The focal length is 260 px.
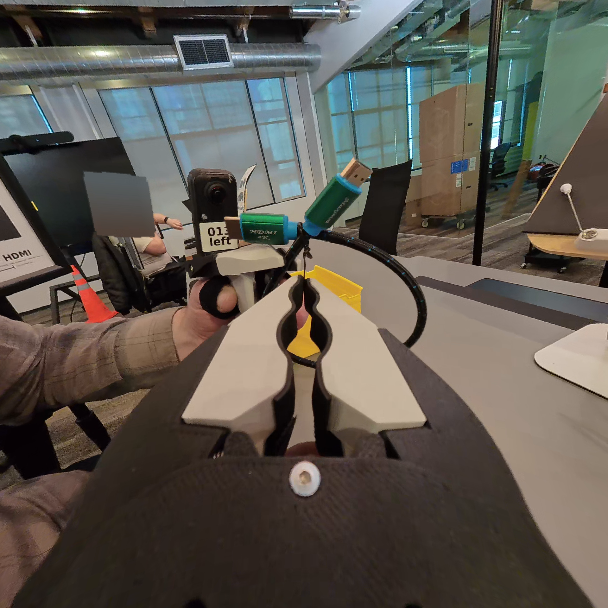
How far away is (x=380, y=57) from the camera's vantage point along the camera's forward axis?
14.679 ft

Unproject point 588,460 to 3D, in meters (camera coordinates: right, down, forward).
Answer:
(0.271, 0.149, 0.243)

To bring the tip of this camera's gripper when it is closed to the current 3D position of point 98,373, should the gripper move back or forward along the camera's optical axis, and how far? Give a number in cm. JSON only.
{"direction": "forward", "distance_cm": 14.2}

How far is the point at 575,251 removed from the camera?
0.960ft

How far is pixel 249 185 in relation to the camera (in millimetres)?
4916

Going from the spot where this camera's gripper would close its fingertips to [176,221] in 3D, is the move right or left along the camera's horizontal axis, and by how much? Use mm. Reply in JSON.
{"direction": "left", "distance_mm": 1493}

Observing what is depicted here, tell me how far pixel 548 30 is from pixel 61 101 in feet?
21.24

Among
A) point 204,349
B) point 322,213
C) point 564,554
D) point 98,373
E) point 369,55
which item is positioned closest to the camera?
point 204,349

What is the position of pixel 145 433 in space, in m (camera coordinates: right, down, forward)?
(-0.038, 0.031, 0.061)

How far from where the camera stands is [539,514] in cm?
21.5

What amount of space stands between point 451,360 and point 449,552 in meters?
0.41

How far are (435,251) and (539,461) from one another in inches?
119.53

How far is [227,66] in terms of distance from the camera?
353.1 centimetres

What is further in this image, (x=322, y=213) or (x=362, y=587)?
(x=322, y=213)

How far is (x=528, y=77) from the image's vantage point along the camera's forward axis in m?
3.72

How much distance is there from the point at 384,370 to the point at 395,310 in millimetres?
522

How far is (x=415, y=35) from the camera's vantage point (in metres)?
4.02

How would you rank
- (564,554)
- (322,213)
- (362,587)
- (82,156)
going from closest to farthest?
(362,587)
(322,213)
(564,554)
(82,156)

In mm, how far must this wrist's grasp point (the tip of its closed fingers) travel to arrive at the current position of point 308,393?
287

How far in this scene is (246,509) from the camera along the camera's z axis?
0.04 meters

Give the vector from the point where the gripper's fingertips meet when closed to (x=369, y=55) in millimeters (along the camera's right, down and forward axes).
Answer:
(1067, -4017, 3992)

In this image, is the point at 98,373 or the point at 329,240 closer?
the point at 329,240

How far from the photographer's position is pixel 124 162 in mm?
2943

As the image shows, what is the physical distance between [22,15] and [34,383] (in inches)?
184.11

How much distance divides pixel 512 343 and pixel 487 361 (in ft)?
0.21

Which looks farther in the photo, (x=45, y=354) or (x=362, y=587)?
(x=45, y=354)

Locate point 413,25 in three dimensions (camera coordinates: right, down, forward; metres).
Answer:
(1.550, -3.930, 3.603)
